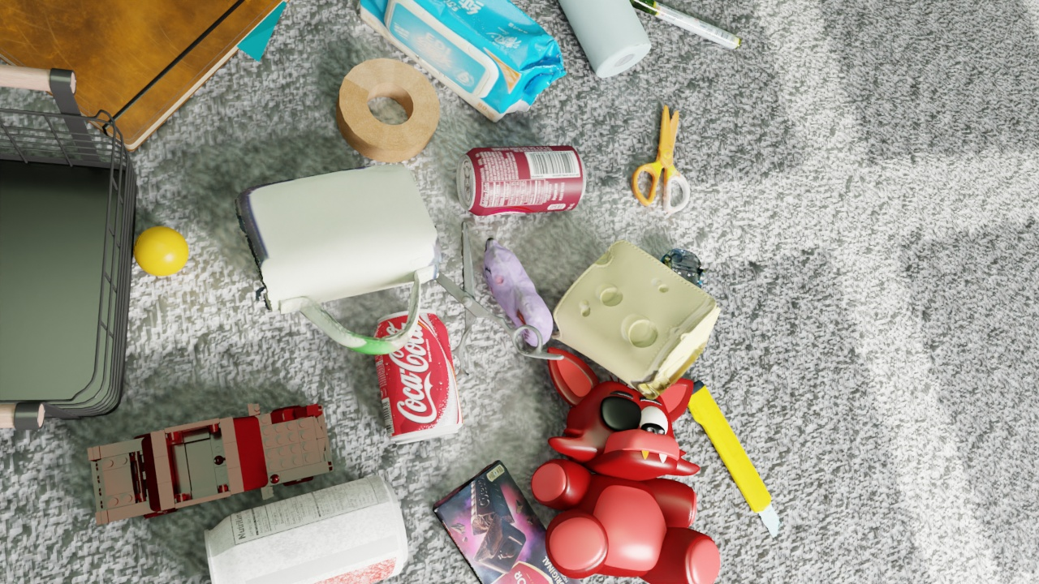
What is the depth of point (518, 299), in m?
0.658
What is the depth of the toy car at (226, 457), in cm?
56.2
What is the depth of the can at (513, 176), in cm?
70.9
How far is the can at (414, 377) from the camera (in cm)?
62.8
